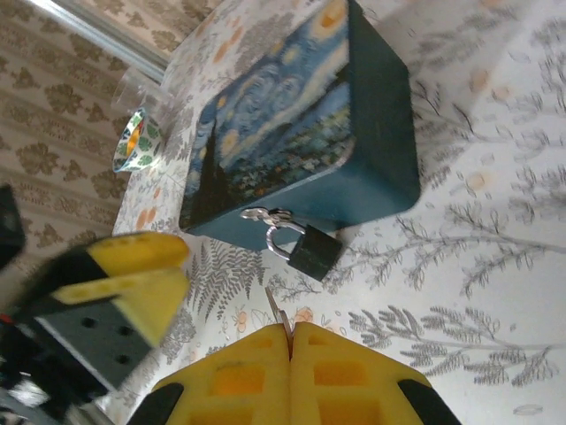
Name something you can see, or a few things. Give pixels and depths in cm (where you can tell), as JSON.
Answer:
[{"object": "tin", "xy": [292, 133], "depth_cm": 20.6}, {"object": "key", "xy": [276, 310]}, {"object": "padlock", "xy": [311, 252], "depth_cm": 23.6}]

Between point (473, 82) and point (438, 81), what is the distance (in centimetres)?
2.6

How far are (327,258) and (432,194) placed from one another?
0.259 feet

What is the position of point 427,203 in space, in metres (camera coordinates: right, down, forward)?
(0.087, -0.005, 0.210)

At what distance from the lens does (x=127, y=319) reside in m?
0.187

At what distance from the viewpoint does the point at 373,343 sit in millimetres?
206

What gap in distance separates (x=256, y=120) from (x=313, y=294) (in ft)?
0.429

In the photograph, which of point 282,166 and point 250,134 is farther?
point 250,134

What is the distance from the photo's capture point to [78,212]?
71.7 cm

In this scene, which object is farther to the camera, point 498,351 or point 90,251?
point 90,251

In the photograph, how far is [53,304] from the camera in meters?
0.177

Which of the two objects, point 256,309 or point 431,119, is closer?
point 431,119

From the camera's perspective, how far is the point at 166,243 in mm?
245

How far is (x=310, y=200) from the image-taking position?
0.207m

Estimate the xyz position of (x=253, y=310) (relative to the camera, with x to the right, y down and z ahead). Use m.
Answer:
(-0.027, 0.084, 0.295)

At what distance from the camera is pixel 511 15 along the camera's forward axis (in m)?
0.210

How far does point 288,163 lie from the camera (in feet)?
0.652

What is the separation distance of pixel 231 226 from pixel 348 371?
0.632 feet
